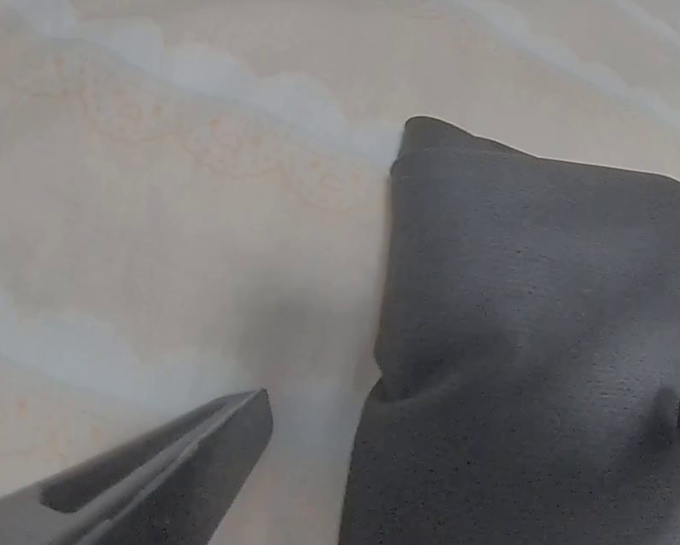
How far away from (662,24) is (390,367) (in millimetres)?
256

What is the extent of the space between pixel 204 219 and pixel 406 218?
5.0 cm

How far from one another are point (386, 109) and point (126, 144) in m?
0.07

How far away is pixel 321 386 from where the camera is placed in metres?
0.10

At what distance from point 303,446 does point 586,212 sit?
98 millimetres

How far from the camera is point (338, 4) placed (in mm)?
134

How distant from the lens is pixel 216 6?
0.12 m

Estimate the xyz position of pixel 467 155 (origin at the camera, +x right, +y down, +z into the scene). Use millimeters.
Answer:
(34, -31, 113)

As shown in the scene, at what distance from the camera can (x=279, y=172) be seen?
0.12 metres

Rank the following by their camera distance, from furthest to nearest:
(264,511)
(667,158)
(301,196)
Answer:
(667,158) → (301,196) → (264,511)

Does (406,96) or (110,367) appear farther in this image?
(406,96)

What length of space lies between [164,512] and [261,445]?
31 mm

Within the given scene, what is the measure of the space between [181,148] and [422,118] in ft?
0.23

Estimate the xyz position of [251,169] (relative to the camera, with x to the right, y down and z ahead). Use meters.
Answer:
(-0.023, -0.025, 0.114)

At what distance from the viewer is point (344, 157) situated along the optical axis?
0.12 metres

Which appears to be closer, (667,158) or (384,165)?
(384,165)

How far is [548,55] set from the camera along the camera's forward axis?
0.15 m

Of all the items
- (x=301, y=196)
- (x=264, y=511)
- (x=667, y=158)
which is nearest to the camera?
(x=264, y=511)

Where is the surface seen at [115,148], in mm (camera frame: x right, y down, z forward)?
(-57, -28, 107)

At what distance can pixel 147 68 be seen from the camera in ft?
0.37

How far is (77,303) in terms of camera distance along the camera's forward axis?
97mm

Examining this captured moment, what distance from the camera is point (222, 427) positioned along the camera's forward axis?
85mm
